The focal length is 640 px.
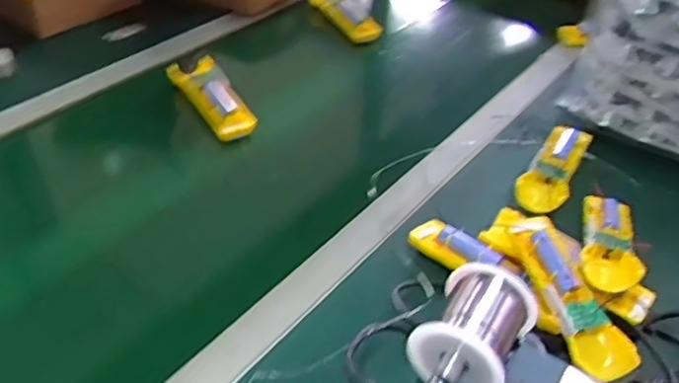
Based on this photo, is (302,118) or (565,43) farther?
(302,118)

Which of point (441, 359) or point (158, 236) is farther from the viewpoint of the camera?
point (158, 236)

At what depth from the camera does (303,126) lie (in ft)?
5.654

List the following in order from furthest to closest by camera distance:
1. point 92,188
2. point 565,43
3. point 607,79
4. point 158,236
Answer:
point 92,188 → point 158,236 → point 565,43 → point 607,79

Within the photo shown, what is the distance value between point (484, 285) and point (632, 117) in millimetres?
402

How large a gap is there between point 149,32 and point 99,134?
0.240 meters

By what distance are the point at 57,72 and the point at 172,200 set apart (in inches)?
10.15

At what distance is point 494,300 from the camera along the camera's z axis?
420 mm

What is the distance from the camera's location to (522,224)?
0.594 metres

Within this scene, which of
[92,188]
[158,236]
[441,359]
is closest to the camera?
[441,359]

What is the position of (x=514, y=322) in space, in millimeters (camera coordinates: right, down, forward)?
(120, 89, 437)

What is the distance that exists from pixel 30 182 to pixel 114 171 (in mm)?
175

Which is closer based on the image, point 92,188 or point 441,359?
point 441,359

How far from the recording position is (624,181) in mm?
702

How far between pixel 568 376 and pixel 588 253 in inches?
7.48

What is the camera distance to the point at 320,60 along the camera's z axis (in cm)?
143.6

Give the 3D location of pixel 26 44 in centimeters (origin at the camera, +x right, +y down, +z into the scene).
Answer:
(-46.1, -21.6, 93.9)

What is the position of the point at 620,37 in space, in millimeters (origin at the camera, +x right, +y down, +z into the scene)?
(305, -168, 692)

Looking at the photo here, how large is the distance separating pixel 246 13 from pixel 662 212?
0.660 meters

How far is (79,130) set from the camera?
113.0 centimetres

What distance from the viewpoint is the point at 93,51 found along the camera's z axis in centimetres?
97.3

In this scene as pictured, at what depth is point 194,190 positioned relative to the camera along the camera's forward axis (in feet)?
3.220

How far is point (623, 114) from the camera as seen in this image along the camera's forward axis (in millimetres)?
730
